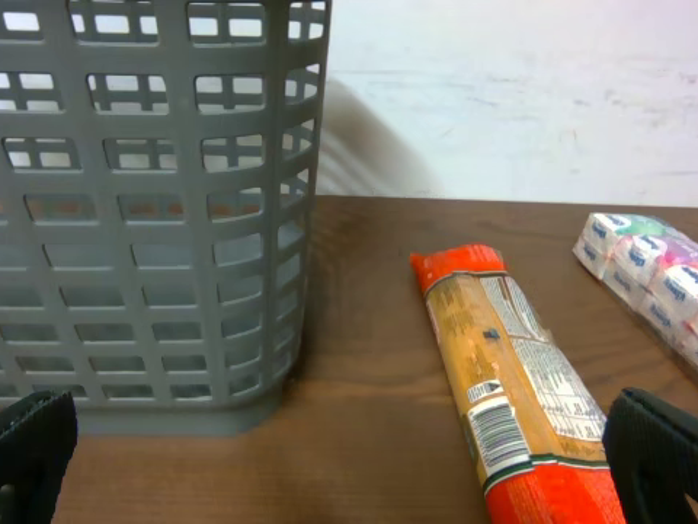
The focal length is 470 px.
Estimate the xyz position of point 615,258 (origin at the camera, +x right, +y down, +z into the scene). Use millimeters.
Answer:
(250, -3, 440)

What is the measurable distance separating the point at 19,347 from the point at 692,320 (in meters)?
0.43

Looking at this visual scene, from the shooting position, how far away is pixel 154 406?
267 mm

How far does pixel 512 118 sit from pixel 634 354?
32.4 cm

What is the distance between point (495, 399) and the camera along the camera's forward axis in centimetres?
28.6

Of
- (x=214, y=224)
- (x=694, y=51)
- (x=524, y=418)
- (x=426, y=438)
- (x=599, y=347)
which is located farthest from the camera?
(x=694, y=51)

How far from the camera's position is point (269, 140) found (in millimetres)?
185

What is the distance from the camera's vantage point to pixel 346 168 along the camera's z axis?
612 mm

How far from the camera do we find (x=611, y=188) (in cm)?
62.2

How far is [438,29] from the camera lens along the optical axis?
1.734ft

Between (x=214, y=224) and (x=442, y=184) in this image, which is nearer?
(x=214, y=224)

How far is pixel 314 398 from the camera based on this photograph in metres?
0.33

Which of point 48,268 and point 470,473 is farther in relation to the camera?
point 470,473

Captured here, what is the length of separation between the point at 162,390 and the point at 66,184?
12.7 centimetres

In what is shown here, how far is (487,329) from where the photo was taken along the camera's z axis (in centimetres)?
33.9

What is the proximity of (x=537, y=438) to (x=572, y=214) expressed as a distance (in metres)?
0.42

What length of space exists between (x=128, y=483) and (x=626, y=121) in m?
0.64

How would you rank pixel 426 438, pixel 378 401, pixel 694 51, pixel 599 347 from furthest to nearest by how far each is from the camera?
pixel 694 51, pixel 599 347, pixel 378 401, pixel 426 438

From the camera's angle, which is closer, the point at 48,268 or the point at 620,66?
the point at 48,268

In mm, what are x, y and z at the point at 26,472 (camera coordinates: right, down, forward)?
(-58, 38, 84)

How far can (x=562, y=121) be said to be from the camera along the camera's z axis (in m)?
0.58

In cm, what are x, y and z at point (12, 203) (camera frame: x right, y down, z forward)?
(-13.1, -2.3, 18.1)

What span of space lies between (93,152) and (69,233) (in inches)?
1.61
